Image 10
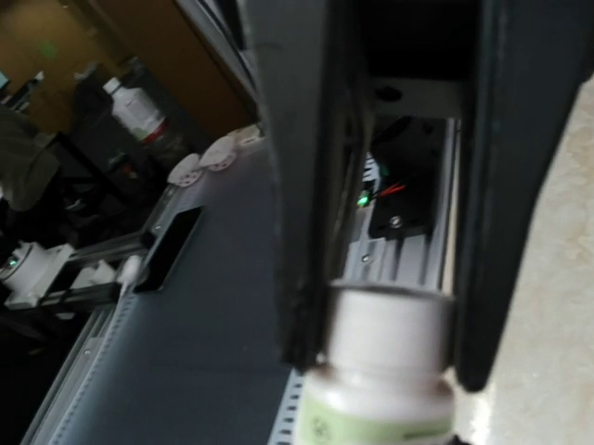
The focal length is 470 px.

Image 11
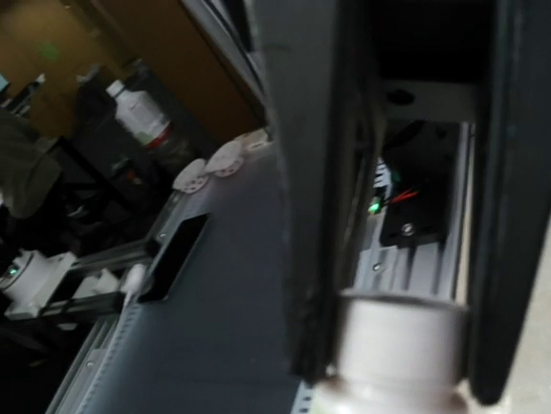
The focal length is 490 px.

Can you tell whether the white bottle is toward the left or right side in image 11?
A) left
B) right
A) left
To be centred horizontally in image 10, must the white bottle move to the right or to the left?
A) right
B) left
A) right
